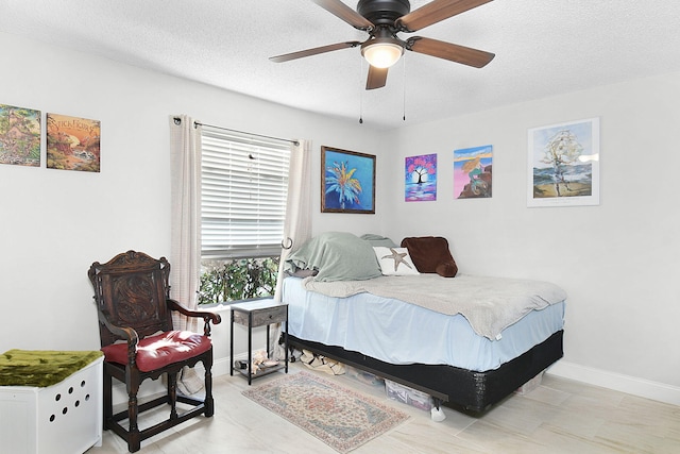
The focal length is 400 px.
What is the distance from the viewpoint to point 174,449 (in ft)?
7.70

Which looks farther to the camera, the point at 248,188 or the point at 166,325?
the point at 248,188

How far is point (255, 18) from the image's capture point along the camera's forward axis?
2.26 metres

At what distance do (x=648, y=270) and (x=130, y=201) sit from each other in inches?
160

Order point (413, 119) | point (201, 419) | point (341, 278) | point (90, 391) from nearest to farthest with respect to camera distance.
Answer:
point (90, 391)
point (201, 419)
point (341, 278)
point (413, 119)

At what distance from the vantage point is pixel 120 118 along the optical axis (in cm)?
294

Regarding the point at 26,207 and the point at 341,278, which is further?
the point at 341,278

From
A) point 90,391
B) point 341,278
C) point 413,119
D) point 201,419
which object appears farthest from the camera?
point 413,119

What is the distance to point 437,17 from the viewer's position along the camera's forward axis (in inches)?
67.4

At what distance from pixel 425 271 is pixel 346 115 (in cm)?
188

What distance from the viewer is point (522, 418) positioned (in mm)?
2754

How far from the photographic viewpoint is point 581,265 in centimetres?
345

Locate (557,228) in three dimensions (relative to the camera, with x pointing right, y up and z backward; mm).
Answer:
(1968, -10, -3584)

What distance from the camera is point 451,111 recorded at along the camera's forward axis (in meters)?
4.12

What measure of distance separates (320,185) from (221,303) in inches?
63.5

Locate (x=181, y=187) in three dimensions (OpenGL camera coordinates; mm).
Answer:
(-1282, 317, -3195)

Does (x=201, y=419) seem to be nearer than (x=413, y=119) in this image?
Yes

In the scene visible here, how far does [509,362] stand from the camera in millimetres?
2646

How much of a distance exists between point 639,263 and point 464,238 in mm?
1523

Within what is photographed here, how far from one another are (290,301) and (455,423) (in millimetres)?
1759

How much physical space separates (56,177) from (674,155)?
14.7ft

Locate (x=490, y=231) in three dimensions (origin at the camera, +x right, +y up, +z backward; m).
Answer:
(1.54, -0.04, -4.05)

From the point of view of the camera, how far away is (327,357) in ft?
11.5
